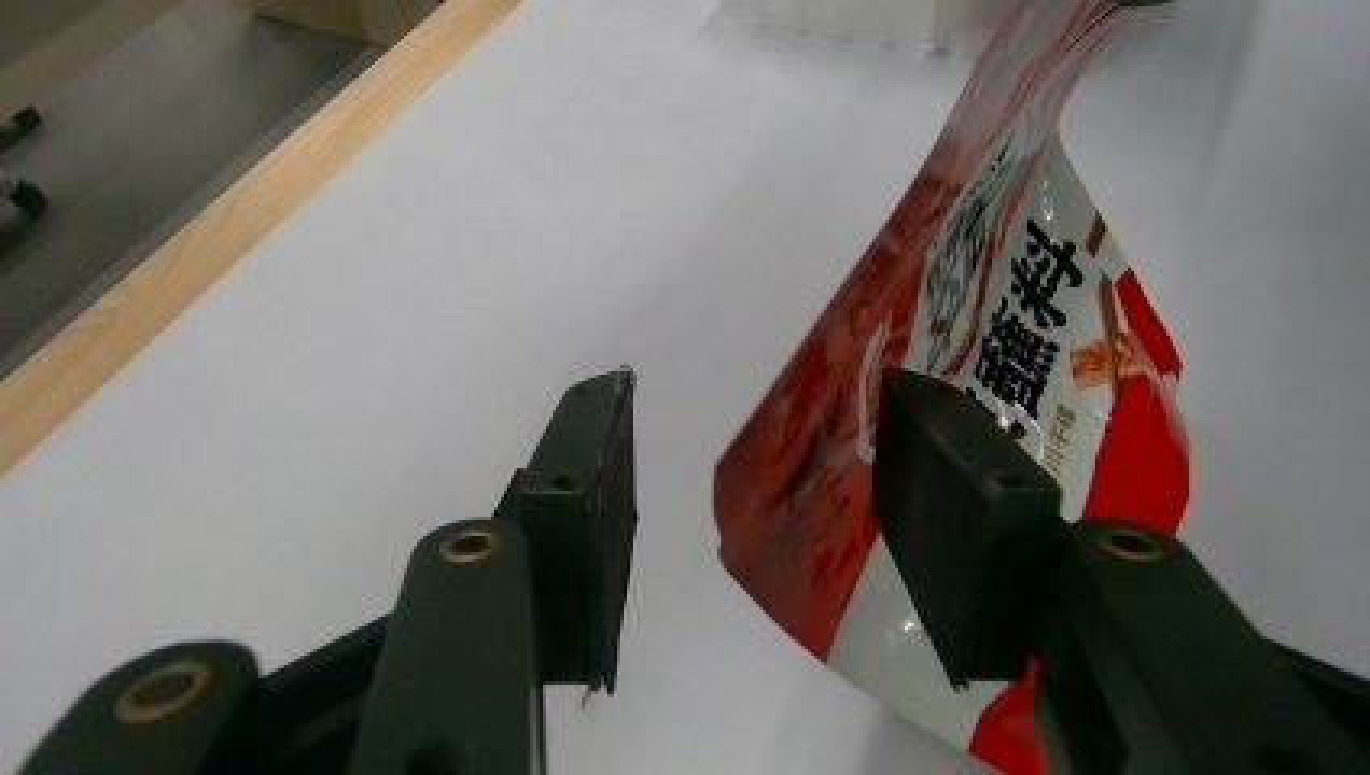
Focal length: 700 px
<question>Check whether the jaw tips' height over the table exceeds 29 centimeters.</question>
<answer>No</answer>
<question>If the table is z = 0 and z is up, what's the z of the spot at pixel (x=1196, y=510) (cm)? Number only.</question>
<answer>0.0</answer>
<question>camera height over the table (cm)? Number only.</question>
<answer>23.5</answer>
